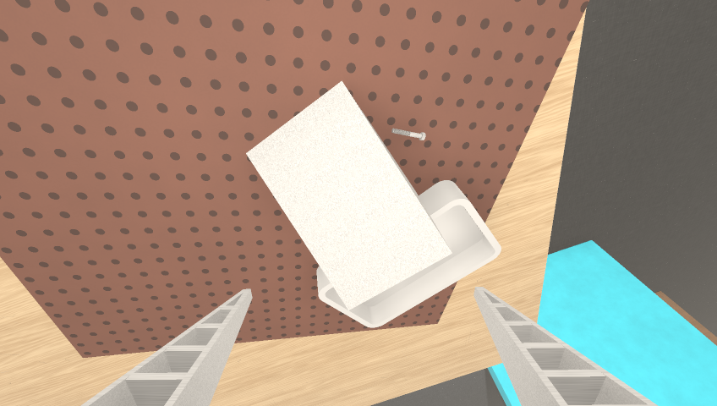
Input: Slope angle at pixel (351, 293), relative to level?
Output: 34 degrees
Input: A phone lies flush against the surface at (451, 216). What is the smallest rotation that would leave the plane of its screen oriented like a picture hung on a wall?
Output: 90 degrees
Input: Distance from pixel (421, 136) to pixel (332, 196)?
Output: 7.0 centimetres
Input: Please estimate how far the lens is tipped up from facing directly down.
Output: 37 degrees
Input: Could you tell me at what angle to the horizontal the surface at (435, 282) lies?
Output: 90 degrees
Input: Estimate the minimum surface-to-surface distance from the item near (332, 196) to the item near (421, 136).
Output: 0.8 centimetres
